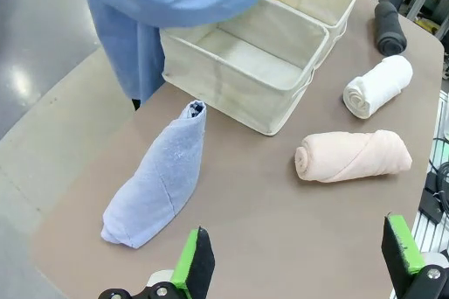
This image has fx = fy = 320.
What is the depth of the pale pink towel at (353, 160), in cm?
59.1
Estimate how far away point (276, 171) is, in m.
0.59
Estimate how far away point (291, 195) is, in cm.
56.9
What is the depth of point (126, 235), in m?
0.44
